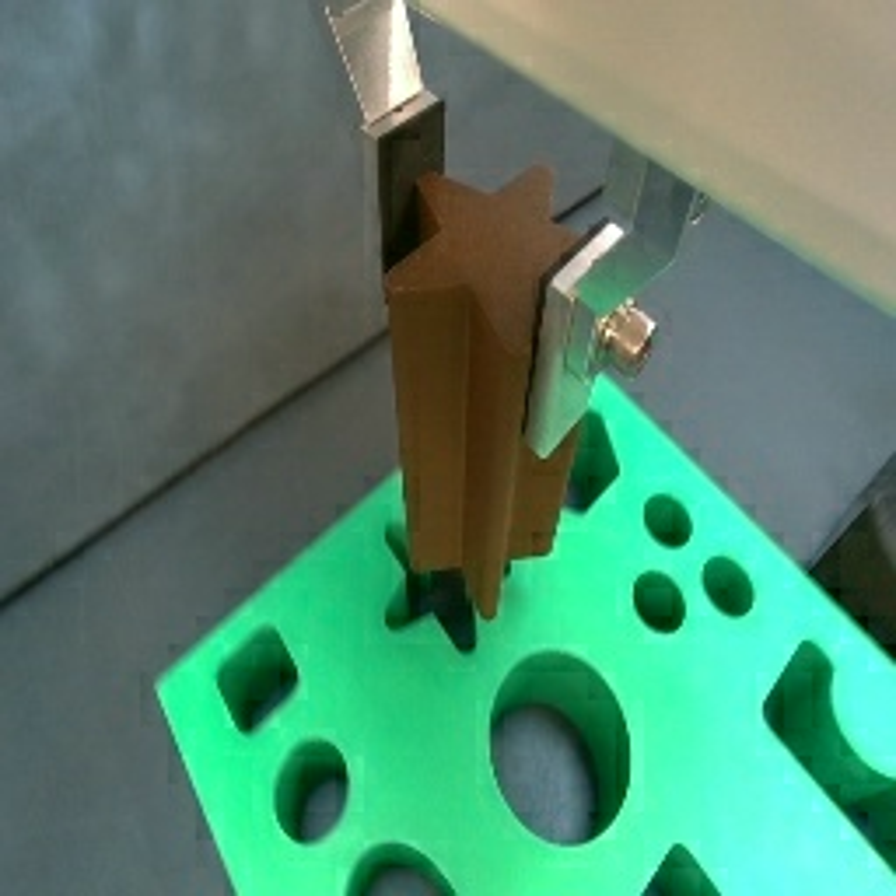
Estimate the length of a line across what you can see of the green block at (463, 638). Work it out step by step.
True size: about 26.3 cm
Edges: (208, 638), (866, 638)
Size in pixels = 866 - 208 = 658 px
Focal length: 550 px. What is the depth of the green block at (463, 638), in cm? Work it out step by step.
Distance = focal length * true size / size in pixels = 550 * 26.3 / 658 = 22.0 cm
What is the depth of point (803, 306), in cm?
37.7
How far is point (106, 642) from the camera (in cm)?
26.5
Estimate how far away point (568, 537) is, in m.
0.239
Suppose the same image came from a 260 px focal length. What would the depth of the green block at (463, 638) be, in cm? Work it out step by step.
Distance = focal length * true size / size in pixels = 260 * 26.3 / 658 = 10.4 cm
